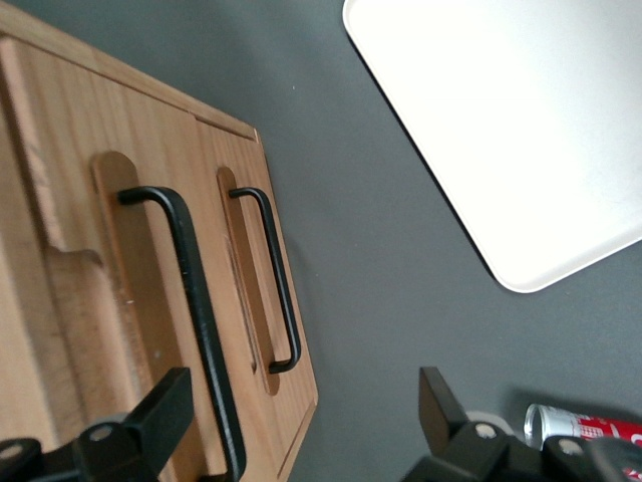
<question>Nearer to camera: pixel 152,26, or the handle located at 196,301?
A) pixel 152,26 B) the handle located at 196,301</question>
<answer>B)</answer>
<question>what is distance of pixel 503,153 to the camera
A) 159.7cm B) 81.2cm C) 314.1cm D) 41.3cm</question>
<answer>D)</answer>
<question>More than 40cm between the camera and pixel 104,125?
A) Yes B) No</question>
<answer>B)</answer>
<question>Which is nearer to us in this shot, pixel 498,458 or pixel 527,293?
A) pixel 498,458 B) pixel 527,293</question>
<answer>A)</answer>
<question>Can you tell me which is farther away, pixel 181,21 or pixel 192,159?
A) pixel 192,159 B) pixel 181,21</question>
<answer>B)</answer>
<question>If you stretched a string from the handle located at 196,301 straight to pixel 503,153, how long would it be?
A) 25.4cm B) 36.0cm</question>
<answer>B)</answer>
